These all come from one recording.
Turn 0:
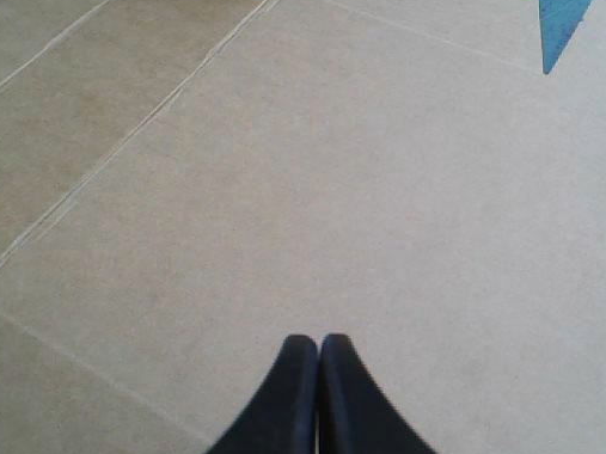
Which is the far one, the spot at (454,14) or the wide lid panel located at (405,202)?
spot at (454,14)
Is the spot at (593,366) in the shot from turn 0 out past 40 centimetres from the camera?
nope
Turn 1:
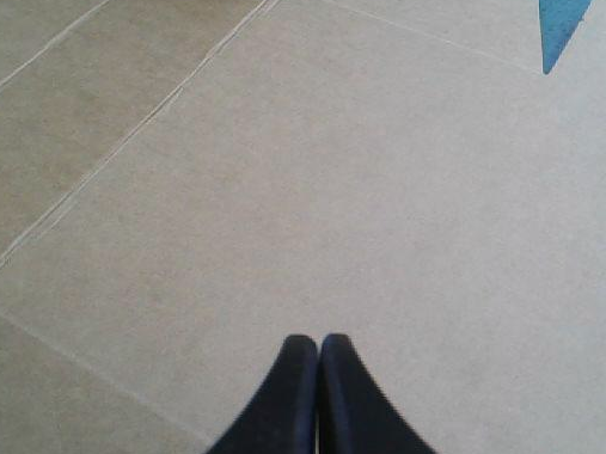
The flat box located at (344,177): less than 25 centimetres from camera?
nope
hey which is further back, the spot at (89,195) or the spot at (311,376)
spot at (89,195)
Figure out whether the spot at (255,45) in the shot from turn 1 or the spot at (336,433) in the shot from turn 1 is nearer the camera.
spot at (336,433) in the shot from turn 1
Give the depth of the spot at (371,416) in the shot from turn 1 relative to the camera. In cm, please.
8.7
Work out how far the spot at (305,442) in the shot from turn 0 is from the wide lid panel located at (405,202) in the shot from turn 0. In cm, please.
23.6
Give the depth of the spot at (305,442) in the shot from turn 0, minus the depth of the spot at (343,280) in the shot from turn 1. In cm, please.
-19.9
